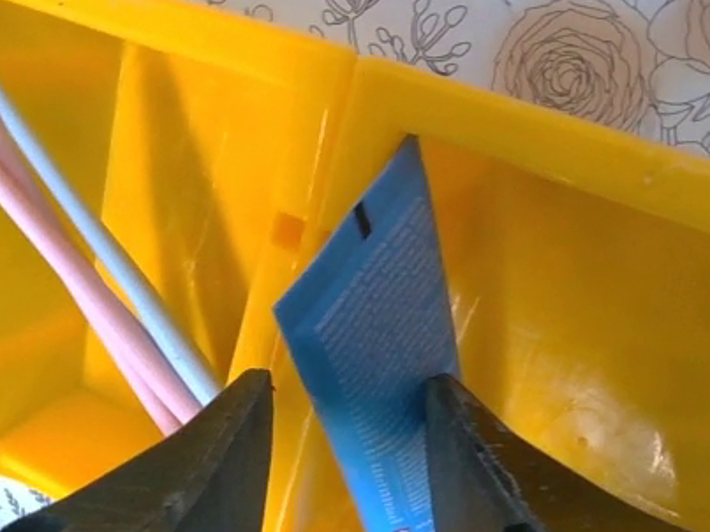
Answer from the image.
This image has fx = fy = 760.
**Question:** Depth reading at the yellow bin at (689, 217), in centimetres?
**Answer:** about 11.4 centimeters

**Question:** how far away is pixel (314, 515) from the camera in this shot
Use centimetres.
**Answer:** about 18.0 centimeters

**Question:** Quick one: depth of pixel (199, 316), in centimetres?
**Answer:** about 25.3 centimeters

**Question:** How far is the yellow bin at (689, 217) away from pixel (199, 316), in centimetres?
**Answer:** about 17.3 centimeters

